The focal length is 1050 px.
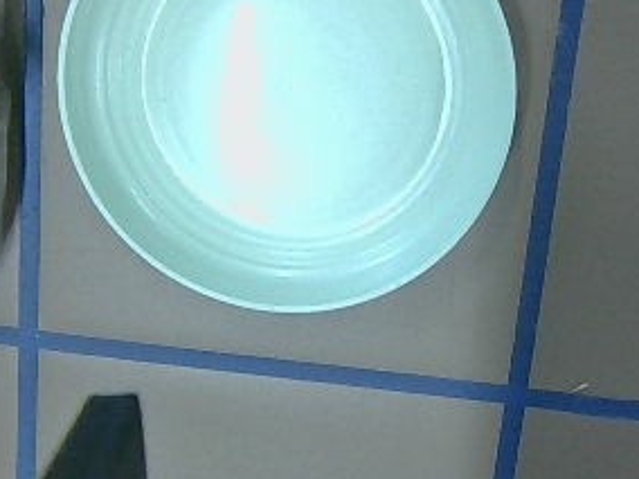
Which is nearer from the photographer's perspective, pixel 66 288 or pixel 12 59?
pixel 12 59

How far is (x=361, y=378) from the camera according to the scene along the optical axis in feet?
1.680

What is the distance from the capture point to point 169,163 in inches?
18.79

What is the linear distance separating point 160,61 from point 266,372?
15.8 cm

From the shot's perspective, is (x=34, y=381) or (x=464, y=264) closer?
(x=464, y=264)

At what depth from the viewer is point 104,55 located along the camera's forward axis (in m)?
0.459

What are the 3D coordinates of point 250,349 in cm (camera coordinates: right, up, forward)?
(-3.3, -5.3, 51.4)

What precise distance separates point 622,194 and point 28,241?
279mm

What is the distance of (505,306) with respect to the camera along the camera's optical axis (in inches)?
19.31

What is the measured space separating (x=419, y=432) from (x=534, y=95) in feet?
0.573

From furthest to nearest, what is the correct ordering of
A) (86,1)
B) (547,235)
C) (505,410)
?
(505,410), (547,235), (86,1)

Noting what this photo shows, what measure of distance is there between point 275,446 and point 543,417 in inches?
5.18

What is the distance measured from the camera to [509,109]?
44.0cm

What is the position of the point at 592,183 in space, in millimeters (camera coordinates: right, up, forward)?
(123, 25, 466)

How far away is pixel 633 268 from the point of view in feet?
1.565

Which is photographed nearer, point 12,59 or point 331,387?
point 12,59

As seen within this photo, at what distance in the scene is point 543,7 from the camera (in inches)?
17.47

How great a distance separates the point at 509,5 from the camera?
44.5 cm

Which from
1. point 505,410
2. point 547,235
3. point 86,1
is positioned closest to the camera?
point 86,1

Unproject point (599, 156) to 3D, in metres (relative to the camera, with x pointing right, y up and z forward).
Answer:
(0.125, 0.037, 0.462)

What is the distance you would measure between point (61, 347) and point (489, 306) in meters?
0.209

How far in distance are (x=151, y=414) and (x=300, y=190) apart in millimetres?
142

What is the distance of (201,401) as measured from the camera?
20.73 inches
